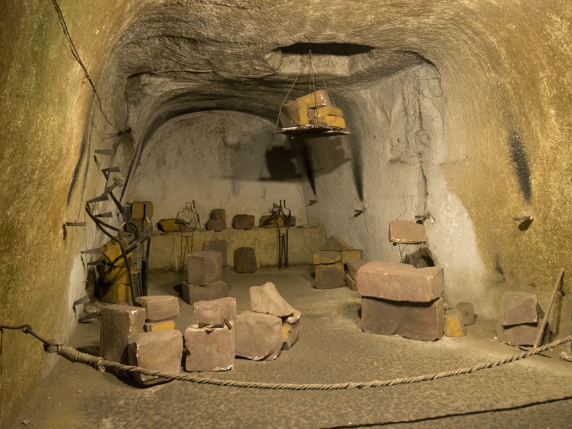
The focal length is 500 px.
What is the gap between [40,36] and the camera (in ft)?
8.80

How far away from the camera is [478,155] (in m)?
5.29

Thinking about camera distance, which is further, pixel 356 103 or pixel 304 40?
pixel 356 103

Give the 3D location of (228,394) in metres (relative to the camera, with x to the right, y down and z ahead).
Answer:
(-0.43, 1.33, 3.74)

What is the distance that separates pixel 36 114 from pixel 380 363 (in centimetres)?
323

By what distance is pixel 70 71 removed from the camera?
3.32 m

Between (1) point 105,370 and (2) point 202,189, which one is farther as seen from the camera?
(2) point 202,189

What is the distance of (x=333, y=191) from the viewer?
8855 millimetres

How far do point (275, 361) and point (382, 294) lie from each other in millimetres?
1302

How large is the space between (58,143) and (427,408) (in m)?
3.06

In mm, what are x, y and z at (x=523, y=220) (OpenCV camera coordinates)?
(2254, 60, 4757)

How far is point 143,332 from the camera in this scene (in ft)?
13.2

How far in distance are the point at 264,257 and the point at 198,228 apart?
1.40 meters

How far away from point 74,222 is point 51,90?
1.61 m

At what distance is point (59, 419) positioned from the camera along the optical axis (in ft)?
11.1

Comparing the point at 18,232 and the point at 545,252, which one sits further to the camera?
the point at 545,252

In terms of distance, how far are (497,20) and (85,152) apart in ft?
12.4

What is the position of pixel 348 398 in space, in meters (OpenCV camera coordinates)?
(0.45, 1.32, 3.61)

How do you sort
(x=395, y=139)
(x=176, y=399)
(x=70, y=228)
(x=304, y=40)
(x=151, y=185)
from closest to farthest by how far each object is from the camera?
(x=176, y=399) → (x=70, y=228) → (x=304, y=40) → (x=395, y=139) → (x=151, y=185)

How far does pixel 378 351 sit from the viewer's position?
4635 millimetres

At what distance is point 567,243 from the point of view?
434 centimetres

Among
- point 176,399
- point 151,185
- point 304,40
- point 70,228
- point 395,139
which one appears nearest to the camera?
point 176,399

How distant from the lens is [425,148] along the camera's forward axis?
6258mm
